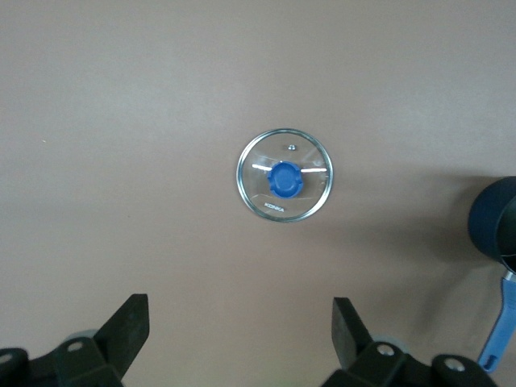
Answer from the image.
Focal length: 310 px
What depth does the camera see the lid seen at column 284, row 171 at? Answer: 517mm from the camera.
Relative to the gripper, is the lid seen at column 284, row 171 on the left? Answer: No
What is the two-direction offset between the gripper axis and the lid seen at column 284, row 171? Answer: Move the gripper 49mm to the right and 73mm up.
